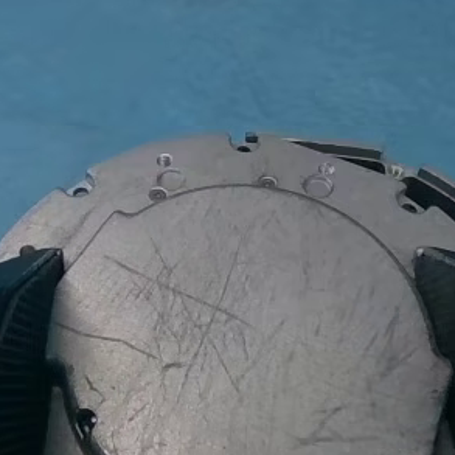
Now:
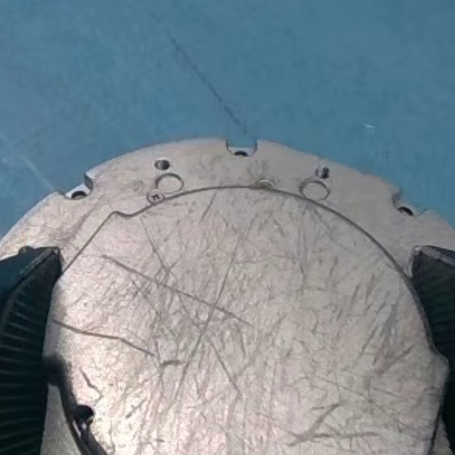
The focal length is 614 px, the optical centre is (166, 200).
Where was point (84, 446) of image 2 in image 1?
moved
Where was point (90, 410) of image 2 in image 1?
moved
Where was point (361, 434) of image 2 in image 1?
moved
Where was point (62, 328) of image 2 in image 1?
moved
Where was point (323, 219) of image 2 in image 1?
moved
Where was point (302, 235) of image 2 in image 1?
moved
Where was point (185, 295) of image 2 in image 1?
moved
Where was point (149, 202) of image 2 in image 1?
moved
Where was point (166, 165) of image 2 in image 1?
moved
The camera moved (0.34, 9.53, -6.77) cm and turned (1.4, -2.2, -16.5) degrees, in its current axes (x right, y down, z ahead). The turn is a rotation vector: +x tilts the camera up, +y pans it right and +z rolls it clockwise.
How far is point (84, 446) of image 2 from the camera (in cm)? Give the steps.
Match in image 1: it moved, so can't triangulate
Depth by eye: about 8.3 cm
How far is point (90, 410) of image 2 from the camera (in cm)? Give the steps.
Match in image 1: it moved, so can't triangulate
Depth by eye: about 8.5 cm
